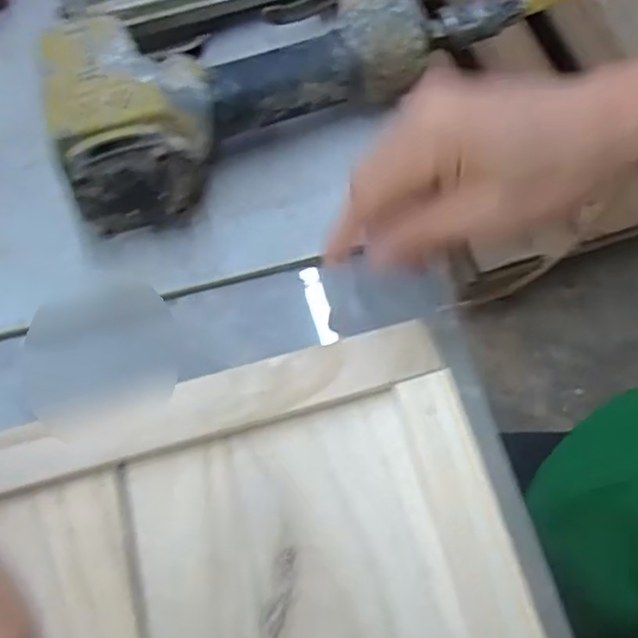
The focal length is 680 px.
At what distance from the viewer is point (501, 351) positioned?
1013mm

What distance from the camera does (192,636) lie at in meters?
0.28

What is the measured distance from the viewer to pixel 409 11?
34.0 centimetres

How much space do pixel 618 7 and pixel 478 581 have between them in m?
0.98

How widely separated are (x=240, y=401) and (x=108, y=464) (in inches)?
2.51

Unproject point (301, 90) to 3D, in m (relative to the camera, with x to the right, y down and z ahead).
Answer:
(-0.009, -0.115, 0.339)

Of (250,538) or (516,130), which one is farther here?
(250,538)

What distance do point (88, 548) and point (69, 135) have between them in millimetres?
179

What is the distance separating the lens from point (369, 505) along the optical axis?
11.74 inches

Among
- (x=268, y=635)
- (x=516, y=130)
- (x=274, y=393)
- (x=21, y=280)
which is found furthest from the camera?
(x=21, y=280)

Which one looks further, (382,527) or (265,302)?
(265,302)

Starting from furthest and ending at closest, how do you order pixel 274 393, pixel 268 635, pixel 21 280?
pixel 21 280 > pixel 274 393 > pixel 268 635

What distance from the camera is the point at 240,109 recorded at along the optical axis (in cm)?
33.7

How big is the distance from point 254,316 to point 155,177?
0.08 metres

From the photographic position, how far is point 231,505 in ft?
0.98

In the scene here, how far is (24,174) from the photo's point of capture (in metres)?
0.38

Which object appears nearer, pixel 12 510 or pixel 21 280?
pixel 12 510

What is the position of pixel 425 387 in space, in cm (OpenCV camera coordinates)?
(4.9, 3.1, 31.1)

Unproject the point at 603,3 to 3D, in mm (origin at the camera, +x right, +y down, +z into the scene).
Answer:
(423, -469, 985)

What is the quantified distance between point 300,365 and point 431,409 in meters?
0.06

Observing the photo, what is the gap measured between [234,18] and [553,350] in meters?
0.78

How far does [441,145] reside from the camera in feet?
0.83

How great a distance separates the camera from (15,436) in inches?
12.19
